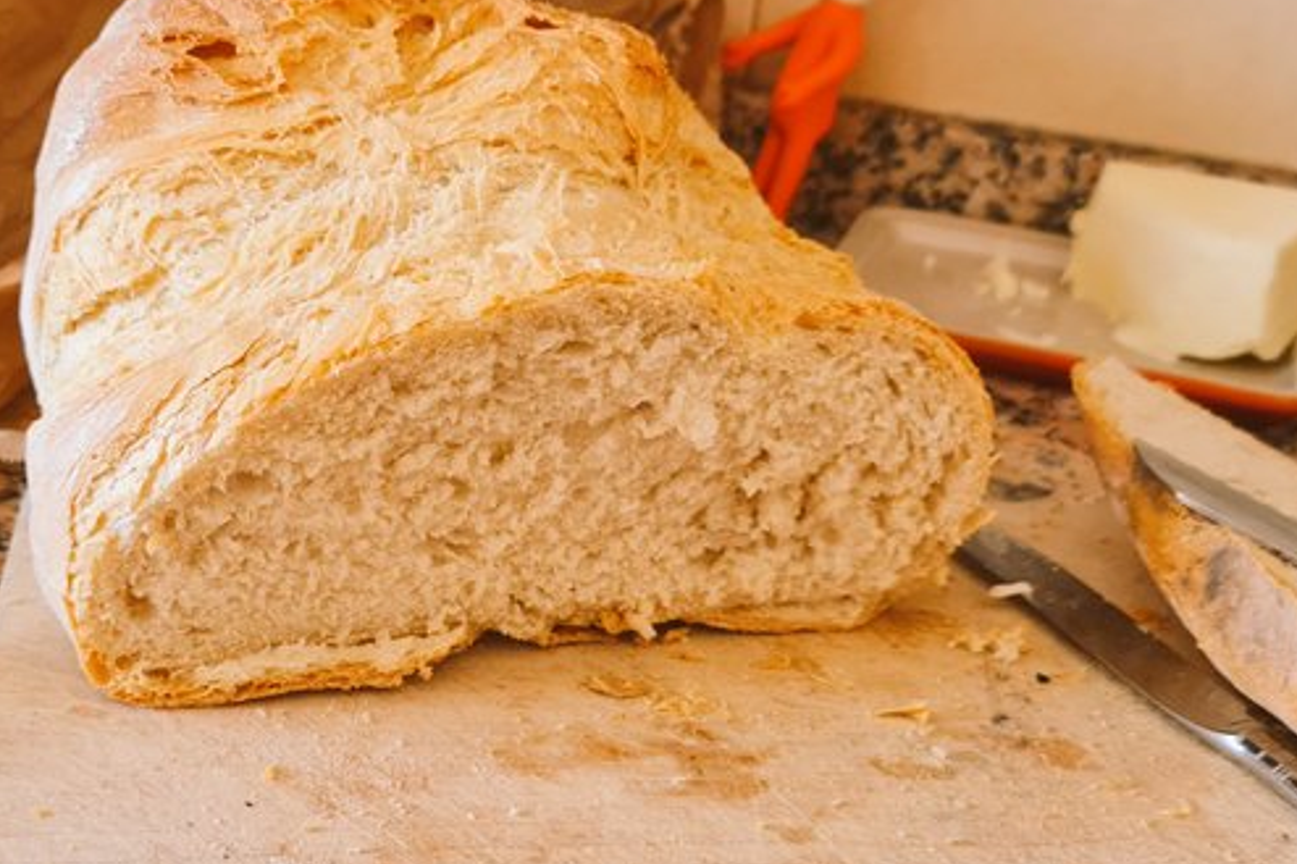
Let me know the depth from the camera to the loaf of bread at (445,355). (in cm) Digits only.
35.9
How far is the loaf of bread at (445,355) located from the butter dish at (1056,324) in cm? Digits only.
21.2
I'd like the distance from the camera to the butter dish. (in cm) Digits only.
52.0
